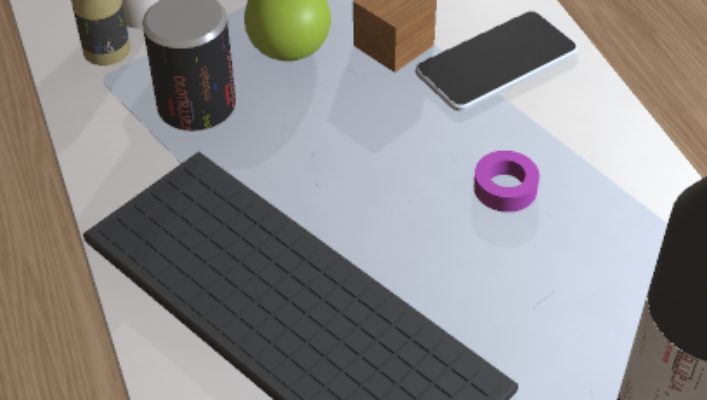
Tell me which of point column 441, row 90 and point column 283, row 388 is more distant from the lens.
Point column 441, row 90.
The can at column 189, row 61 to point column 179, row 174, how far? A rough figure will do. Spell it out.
Ninety-nine millimetres.
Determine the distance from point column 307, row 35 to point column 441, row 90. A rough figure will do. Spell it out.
One hundred thirty-six millimetres.
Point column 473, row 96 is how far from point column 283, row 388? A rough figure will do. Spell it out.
Three hundred sixty-two millimetres.
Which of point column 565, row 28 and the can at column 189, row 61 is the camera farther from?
Point column 565, row 28.
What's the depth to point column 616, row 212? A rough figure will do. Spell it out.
One thousand eighteen millimetres.
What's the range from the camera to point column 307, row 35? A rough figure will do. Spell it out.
One thousand one hundred one millimetres.
